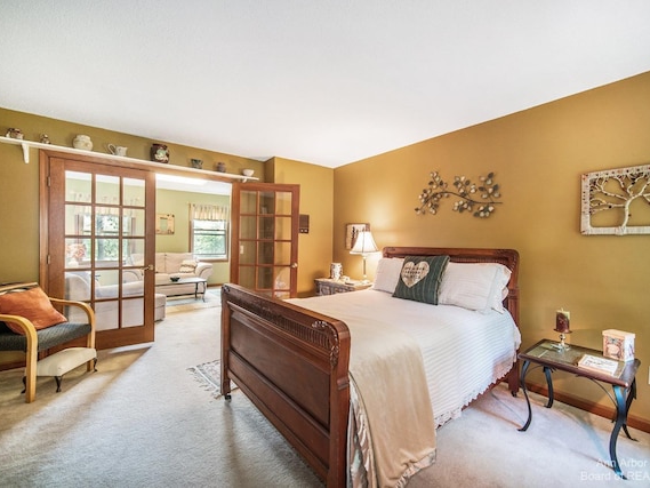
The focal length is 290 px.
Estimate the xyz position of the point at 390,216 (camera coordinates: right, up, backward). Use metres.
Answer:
(0.86, 0.36, -3.72)

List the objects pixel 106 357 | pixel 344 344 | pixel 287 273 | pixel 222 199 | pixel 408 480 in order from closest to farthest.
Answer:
1. pixel 344 344
2. pixel 408 480
3. pixel 106 357
4. pixel 287 273
5. pixel 222 199

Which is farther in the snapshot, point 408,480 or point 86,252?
point 86,252

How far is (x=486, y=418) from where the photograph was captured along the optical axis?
6.69 feet

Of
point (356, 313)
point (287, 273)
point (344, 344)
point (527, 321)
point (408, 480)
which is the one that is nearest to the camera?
point (344, 344)

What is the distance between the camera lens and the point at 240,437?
1.86 meters

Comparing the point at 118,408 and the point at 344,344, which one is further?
the point at 118,408

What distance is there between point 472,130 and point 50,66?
352 centimetres

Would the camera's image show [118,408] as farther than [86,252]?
No

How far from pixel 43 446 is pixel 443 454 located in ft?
7.86

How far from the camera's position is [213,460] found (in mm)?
1657

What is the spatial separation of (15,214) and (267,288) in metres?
2.66

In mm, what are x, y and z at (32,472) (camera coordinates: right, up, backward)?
(-1552, -1214, -1559)

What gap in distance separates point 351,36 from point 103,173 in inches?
119

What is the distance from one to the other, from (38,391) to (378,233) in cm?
367

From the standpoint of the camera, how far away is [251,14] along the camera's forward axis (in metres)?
1.54

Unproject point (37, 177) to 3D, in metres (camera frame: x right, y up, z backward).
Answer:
(-2.86, 0.66, -2.92)

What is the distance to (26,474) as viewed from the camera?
1543 millimetres

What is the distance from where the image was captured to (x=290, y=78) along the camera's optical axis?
213 centimetres

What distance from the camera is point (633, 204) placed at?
1.96 m

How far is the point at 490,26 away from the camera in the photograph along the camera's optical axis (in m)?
1.57

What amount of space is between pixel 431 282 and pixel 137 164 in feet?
11.2

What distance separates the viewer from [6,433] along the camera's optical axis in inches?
73.4
